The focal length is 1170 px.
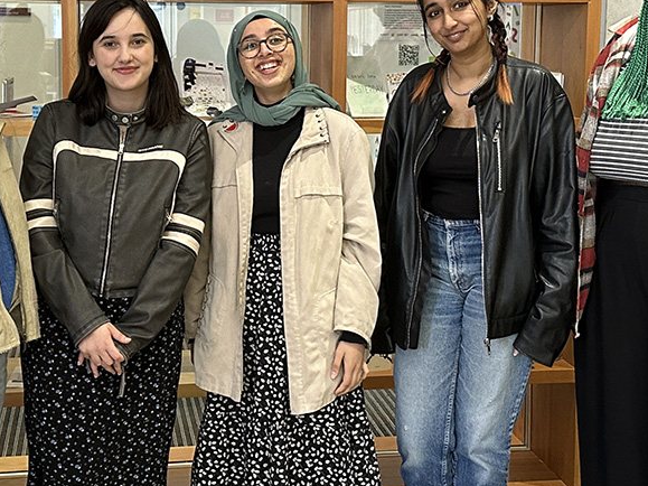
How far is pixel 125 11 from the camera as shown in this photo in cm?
274

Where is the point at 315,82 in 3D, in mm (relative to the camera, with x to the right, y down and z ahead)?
(-31, -554, 4094)

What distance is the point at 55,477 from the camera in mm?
2844

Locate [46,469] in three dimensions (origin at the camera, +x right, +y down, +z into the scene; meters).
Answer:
(-0.68, 0.55, 2.85)

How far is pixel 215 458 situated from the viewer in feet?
9.80

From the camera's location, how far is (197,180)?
2841 millimetres

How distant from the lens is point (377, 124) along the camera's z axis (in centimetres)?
391

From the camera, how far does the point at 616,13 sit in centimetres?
412

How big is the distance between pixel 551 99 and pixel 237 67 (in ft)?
2.61

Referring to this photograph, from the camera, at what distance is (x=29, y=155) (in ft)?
9.20

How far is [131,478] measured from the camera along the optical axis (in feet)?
9.62

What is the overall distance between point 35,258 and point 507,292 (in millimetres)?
1161

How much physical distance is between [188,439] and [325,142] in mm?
2016

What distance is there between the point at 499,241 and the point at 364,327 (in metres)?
0.41

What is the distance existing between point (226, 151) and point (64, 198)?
41 centimetres

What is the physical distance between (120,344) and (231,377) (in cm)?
31

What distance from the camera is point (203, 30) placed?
4138 millimetres

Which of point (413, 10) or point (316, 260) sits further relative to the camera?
point (413, 10)

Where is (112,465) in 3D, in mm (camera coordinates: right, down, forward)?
(-524, 550, 2886)

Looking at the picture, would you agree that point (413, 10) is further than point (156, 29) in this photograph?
Yes
